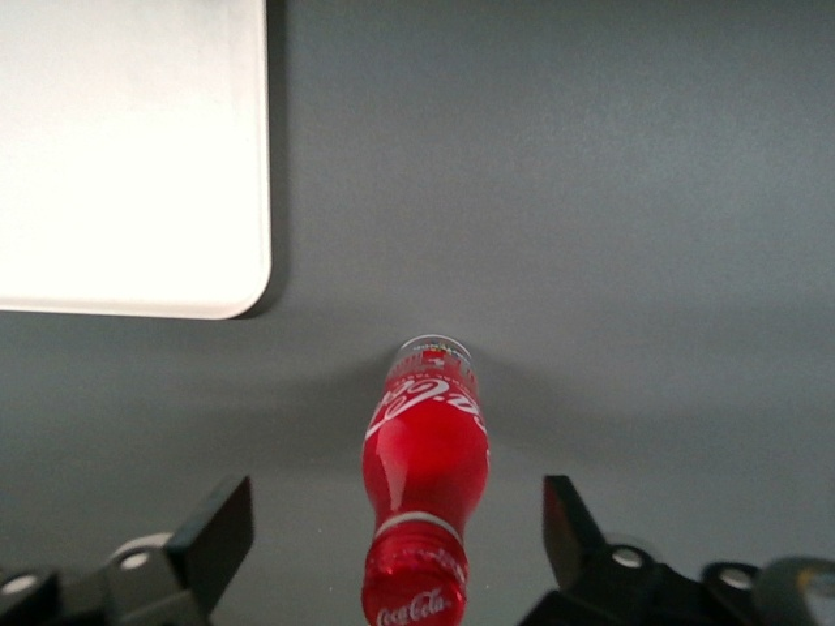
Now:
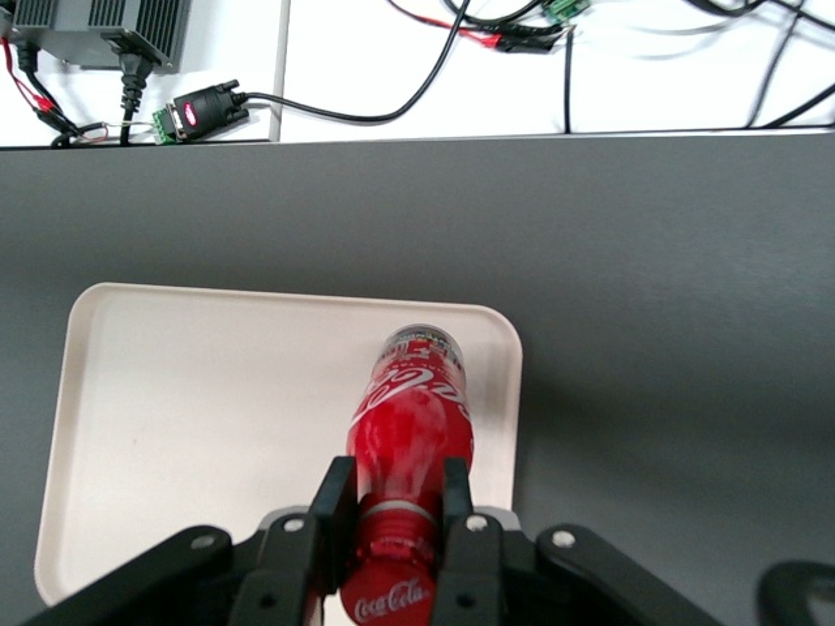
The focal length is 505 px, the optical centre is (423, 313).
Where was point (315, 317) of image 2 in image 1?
out of view
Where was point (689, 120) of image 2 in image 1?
out of view
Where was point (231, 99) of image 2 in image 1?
out of view
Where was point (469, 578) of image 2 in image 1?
on the gripper
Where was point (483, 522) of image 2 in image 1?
on the gripper
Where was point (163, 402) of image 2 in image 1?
out of view
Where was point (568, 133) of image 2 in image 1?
out of view
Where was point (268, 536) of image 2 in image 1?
on the gripper
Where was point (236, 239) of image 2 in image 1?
out of view
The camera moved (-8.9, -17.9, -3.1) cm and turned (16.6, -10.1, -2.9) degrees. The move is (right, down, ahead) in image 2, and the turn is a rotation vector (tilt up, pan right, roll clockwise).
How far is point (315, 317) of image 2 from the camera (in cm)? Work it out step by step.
In image 1: out of view, so can't triangulate
Estimated depth ≈ 37.8 cm
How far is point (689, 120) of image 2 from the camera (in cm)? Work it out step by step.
In image 1: out of view, so can't triangulate
Estimated depth ≈ 37.0 cm
